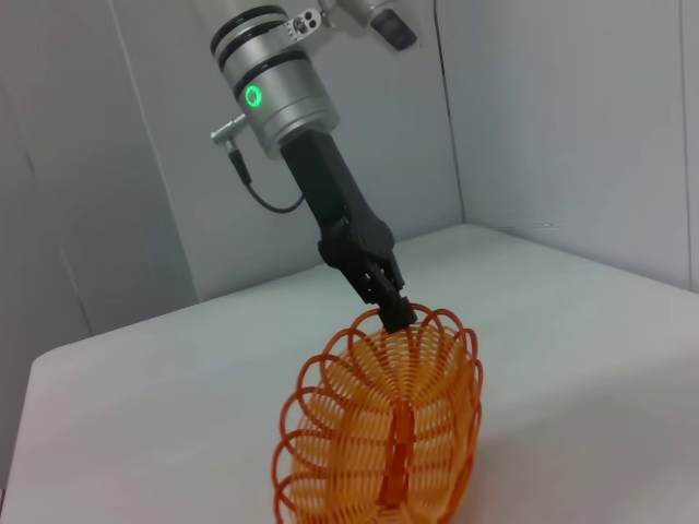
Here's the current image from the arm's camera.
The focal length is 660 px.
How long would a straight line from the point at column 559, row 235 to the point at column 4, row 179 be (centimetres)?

Best guess: 90.2 cm.

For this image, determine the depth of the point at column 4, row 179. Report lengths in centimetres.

Estimated at 112.0 cm.

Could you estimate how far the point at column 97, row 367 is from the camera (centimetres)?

The depth is 72.7 cm.

